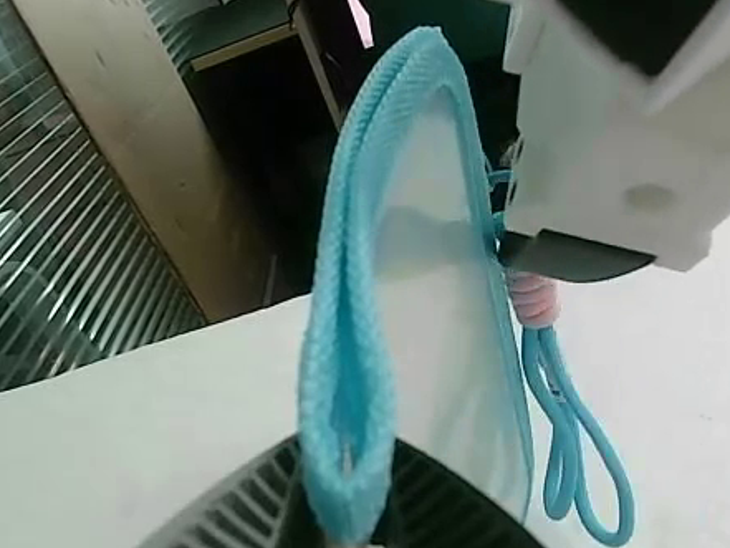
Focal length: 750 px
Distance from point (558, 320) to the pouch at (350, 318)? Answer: 32.5 cm
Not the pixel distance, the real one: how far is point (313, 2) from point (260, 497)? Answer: 143.7 cm
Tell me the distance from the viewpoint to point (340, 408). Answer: 11.8 cm
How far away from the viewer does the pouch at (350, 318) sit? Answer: 12.2 cm
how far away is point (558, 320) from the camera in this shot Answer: 42.6 cm
